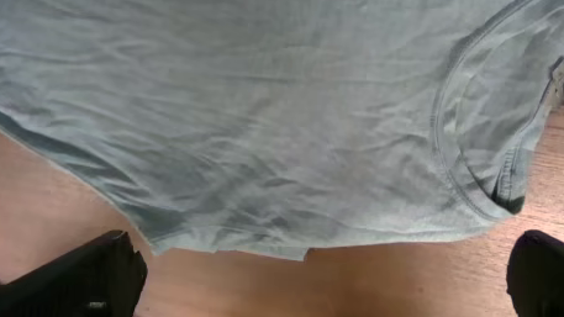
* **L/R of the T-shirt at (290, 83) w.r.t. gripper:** Left.
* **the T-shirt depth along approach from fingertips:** 23 cm.
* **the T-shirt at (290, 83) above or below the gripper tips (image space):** Above.
